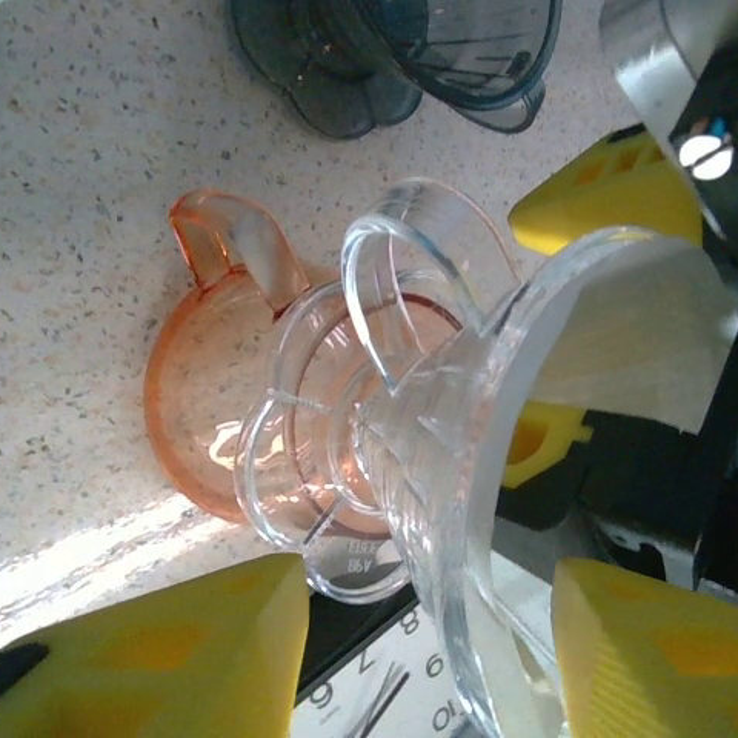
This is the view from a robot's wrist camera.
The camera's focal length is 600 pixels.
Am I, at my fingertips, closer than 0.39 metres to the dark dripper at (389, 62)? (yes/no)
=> Yes
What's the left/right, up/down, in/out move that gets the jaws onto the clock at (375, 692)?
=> Left by 0.022 metres; down by 0.168 metres; forward by 0.097 metres
